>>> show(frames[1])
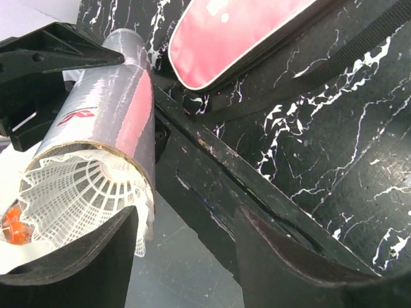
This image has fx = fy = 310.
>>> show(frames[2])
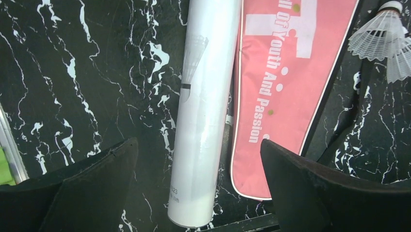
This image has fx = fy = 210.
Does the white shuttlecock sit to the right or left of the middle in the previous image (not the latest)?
Left

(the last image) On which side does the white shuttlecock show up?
Right

